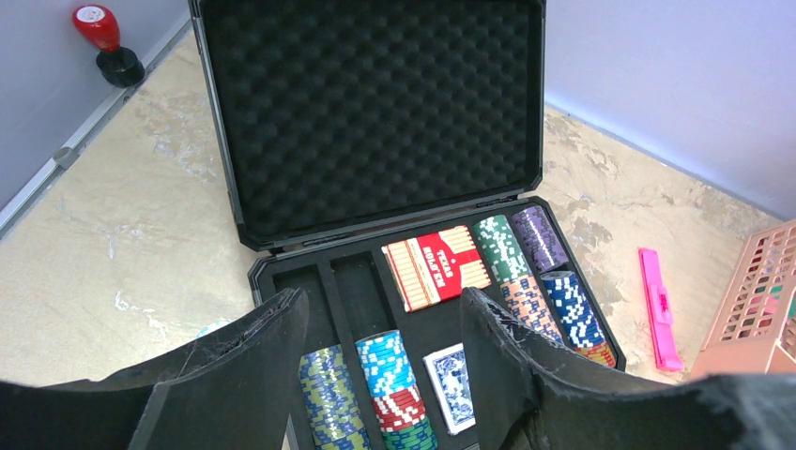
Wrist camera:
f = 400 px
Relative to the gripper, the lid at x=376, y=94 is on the left.
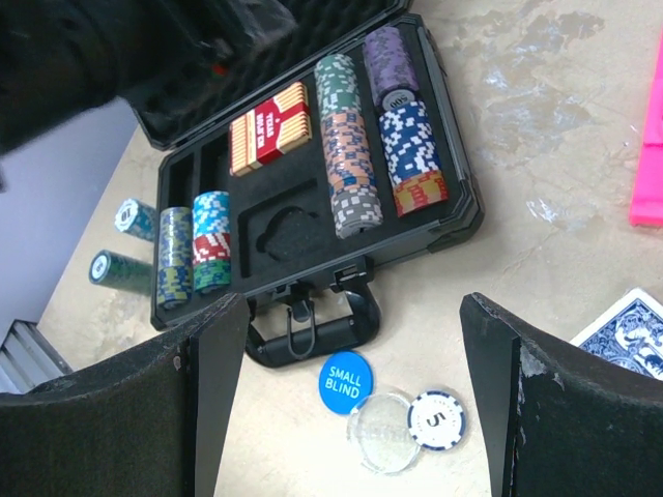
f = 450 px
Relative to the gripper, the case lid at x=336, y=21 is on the left.
